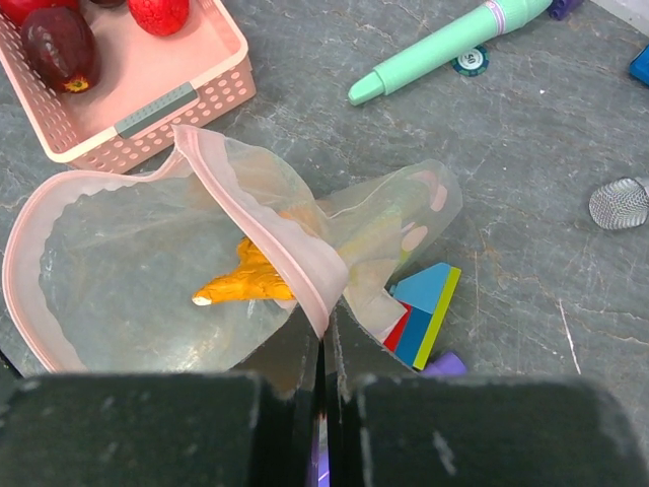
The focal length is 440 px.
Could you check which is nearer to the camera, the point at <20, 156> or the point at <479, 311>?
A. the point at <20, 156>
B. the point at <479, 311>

B

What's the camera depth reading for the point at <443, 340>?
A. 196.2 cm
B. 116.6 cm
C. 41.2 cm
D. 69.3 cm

C

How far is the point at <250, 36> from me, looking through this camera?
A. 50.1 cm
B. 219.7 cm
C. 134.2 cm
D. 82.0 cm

A

